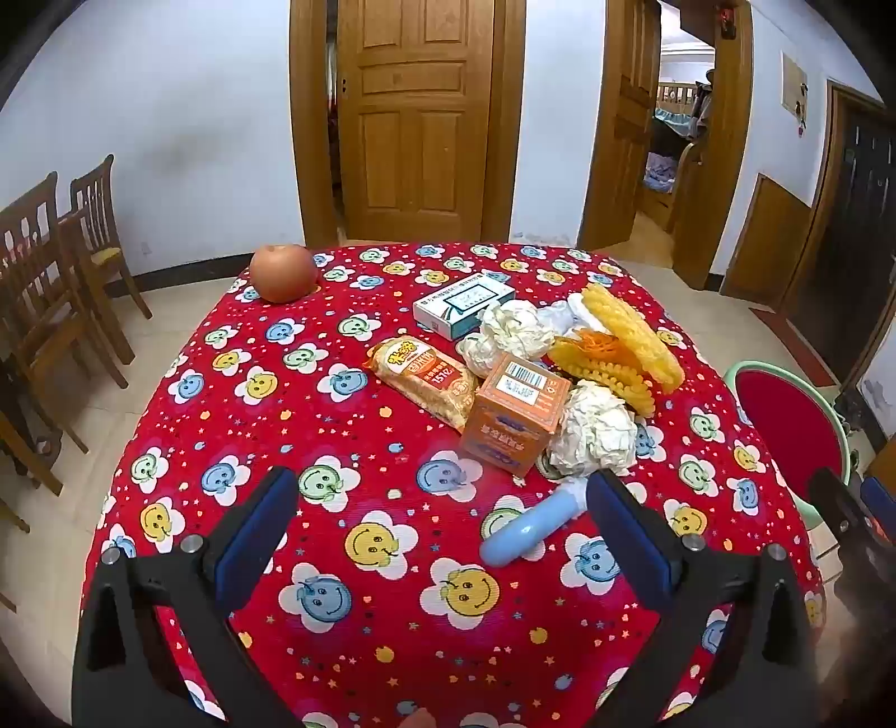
### Suppose an object were set at the exact midpoint of the apple at x=283, y=273 and the light-blue tube at x=530, y=527. Would it show up right of the apple at x=283, y=273 in the image?
Yes.

### If the apple at x=283, y=273's image x-coordinate (increasing rightward) were mistakenly reported using the snack wrapper at x=426, y=378's, would the value be too large or too small?
Too large.

